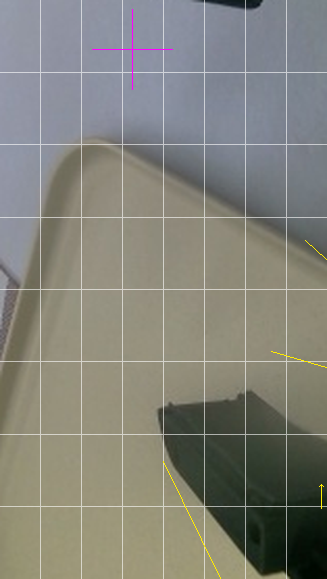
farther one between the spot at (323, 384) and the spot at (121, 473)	the spot at (121, 473)
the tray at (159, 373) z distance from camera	0.191 meters
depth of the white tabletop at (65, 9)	0.210 meters
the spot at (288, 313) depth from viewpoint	0.153 meters
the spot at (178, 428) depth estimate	0.082 meters
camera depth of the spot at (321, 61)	0.137 meters
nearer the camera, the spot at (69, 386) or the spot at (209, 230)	the spot at (209, 230)
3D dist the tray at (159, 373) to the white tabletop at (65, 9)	0.181 meters
